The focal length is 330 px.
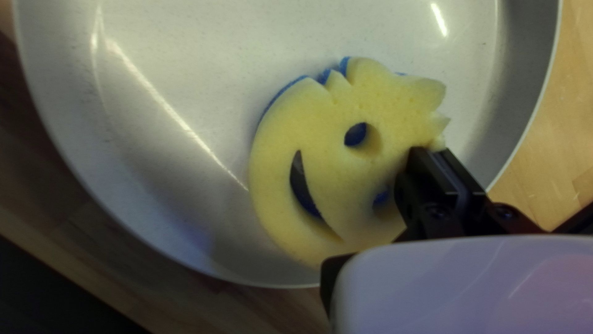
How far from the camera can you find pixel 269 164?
160 mm

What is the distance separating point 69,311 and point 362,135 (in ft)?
0.67

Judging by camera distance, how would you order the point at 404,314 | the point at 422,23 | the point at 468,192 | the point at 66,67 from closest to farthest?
the point at 404,314, the point at 468,192, the point at 66,67, the point at 422,23

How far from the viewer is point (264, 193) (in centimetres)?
16.3

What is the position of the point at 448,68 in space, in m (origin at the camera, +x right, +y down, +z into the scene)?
(0.089, -0.058, 0.193)

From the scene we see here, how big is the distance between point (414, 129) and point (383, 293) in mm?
98

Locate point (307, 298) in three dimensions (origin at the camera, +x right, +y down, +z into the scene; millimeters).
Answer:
(9, 93, 236)

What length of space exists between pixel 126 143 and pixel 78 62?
0.04 m

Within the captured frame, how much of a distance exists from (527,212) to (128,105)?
27.8 cm

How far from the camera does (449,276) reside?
0.234 ft

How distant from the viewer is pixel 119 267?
0.20m

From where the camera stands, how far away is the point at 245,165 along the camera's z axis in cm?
19.0

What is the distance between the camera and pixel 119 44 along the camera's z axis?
157 mm

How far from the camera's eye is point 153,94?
0.17m

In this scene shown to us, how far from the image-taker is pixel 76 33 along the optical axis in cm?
14.9

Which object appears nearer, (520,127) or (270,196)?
(270,196)

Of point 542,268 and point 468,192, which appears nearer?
point 542,268

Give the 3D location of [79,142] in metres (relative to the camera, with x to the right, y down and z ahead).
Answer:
(-0.102, -0.012, 0.157)

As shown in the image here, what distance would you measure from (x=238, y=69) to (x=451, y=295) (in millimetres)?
143

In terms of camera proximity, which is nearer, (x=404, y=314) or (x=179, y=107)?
(x=404, y=314)

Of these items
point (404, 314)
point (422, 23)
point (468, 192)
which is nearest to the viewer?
point (404, 314)

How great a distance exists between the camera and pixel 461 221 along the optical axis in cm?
12.0
